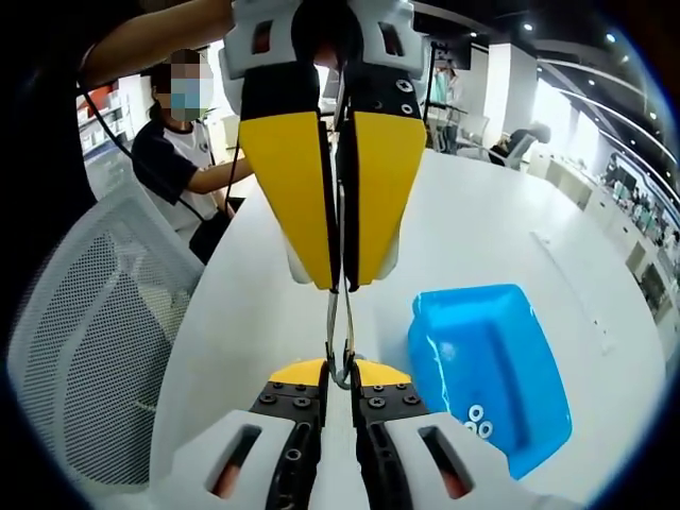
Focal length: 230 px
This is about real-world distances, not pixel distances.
Going straight from the point at <219, 387> to the point at <283, 270> covers 15 centimetres.
Between the point at <332, 411> and the point at <283, 270>, the greater distance from the camera belongs to the point at <283, 270>.
In camera coordinates, the point at <151, 264> has a depth of 19 centimetres.
From where the picture was taken, the point at <323, 347> is about 19 centimetres away.
The distance from the camera to the point at <216, 108> exceeds that to the point at <219, 387> by 271 centimetres.
The distance of the point at <323, 347> from the point at <332, 411> is about 6 centimetres.
The depth at the point at <523, 299> is 16 centimetres.
In the real scene, the point at <216, 108> and the point at <151, 264> are separated by 429 centimetres, point to point.
